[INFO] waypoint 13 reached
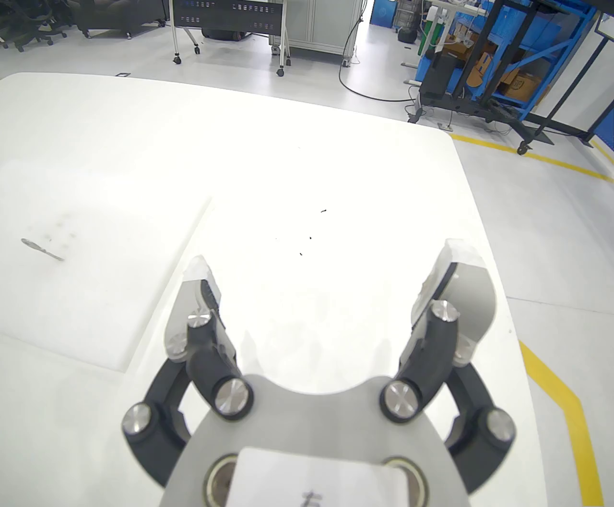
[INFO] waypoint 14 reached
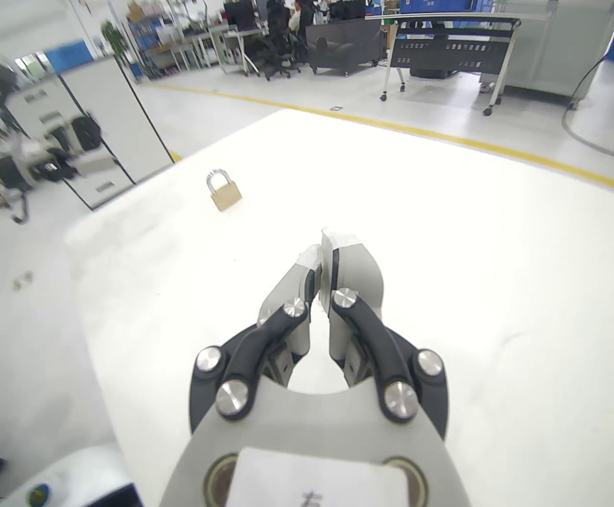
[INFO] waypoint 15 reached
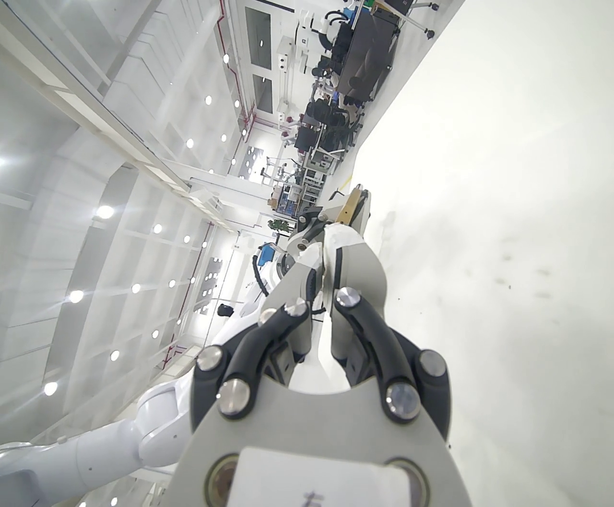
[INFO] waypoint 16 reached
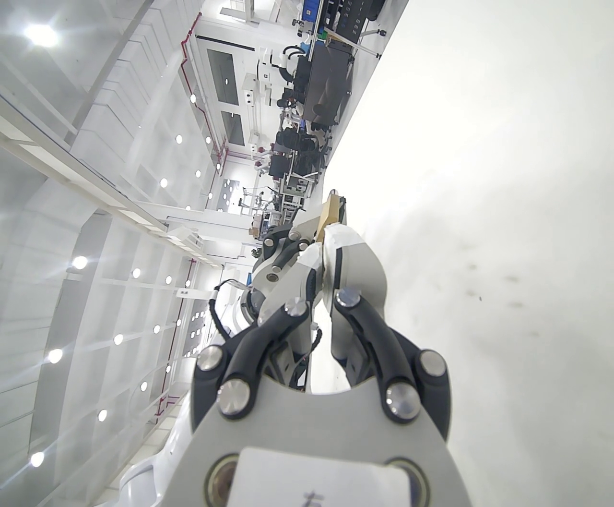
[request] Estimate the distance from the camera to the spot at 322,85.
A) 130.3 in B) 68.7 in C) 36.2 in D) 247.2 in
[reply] A
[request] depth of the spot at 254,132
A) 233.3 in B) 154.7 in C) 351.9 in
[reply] A
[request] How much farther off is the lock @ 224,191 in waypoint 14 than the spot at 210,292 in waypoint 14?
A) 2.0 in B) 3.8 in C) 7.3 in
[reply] B
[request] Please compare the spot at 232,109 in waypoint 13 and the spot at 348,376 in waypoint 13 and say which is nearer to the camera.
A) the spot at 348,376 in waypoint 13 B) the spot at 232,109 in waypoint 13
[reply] A
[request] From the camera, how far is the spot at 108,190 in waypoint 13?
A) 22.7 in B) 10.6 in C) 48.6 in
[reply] B
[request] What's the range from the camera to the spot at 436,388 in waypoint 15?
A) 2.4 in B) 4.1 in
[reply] A
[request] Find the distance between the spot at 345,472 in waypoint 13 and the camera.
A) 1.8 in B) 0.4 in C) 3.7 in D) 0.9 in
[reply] A
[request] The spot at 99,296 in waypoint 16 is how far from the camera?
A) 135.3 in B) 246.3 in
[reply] A
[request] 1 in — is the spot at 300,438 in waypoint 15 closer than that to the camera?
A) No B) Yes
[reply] A
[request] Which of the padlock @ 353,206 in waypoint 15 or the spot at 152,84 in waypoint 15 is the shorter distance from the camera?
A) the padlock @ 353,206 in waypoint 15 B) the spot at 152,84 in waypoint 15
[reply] A
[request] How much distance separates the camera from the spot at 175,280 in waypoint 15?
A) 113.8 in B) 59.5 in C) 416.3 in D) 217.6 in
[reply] D
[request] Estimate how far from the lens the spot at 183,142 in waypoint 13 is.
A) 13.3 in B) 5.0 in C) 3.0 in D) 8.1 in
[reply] A
